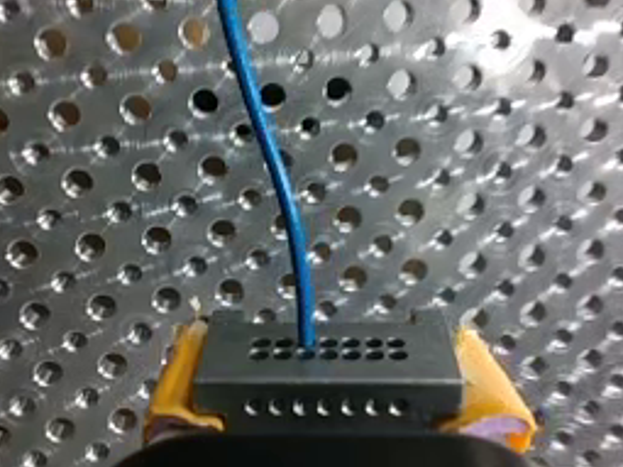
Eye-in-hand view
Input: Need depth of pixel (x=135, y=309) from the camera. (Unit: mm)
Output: 232
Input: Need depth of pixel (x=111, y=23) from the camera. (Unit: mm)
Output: 210
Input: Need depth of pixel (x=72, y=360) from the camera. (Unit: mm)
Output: 234
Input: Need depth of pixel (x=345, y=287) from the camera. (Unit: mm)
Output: 239
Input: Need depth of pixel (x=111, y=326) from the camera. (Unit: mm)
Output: 233
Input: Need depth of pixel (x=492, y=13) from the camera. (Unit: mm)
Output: 220
